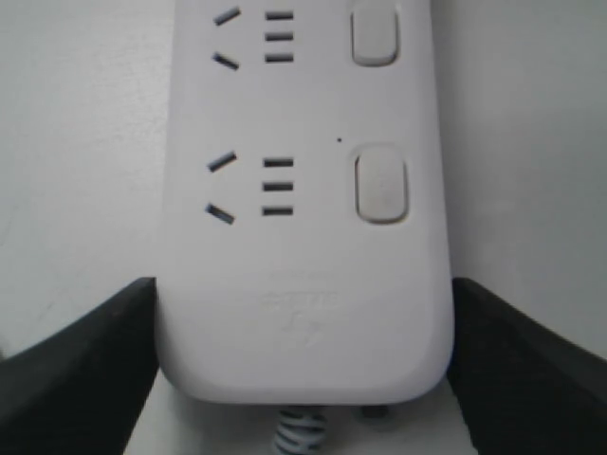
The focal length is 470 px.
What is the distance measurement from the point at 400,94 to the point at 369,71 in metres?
0.010

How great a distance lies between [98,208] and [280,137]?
6.7cm

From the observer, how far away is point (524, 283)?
0.446 feet

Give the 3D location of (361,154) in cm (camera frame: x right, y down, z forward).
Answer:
(1.5, -1.3, 11.6)

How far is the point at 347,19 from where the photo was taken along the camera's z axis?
12.3 centimetres

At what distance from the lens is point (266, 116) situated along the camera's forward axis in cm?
11.9

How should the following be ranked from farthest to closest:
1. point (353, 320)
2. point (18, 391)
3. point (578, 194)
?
point (578, 194) > point (353, 320) > point (18, 391)

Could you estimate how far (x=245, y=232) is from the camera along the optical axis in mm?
112

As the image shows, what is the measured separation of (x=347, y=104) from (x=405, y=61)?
1.9 cm

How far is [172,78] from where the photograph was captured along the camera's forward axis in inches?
4.99

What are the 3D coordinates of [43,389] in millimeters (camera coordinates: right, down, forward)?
(-37, 26, 68)

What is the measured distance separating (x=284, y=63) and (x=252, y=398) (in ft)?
0.269

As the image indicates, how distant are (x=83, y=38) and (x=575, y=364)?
167 millimetres

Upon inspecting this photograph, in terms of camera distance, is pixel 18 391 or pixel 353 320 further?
pixel 353 320

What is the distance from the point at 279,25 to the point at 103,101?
68 millimetres

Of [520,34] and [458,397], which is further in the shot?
[520,34]

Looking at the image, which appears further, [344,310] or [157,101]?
[157,101]

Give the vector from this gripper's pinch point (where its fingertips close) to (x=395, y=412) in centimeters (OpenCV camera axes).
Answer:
(2.4, 2.4, 0.8)

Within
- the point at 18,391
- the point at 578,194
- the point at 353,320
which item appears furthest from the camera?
the point at 578,194

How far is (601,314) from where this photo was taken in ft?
0.439

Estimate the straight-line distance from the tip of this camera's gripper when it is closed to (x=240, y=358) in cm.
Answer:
2.1

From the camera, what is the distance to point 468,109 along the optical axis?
14.9cm

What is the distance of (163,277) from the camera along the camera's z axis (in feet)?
0.361

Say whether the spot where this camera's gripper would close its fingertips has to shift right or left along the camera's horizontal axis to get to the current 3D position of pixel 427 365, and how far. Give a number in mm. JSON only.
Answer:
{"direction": "right", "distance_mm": 26}

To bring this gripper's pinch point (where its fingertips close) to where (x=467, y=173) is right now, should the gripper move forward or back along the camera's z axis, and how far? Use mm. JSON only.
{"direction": "forward", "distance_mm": 24}

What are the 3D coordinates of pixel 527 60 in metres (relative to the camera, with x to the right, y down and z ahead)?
(0.073, -0.047, 0.152)

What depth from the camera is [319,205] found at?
0.371 feet
